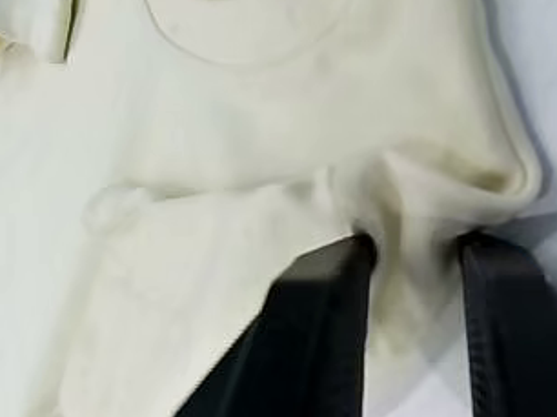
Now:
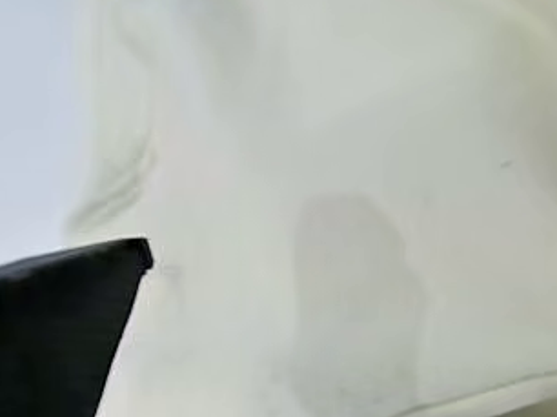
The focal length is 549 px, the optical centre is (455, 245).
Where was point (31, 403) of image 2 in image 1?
on the gripper
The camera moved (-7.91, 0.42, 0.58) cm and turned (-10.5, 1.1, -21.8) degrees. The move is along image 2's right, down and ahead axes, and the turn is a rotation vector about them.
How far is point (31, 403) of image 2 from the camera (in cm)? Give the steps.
Match in image 1: it moves with the camera, so can't triangulate
Depth ≈ 7.0 cm
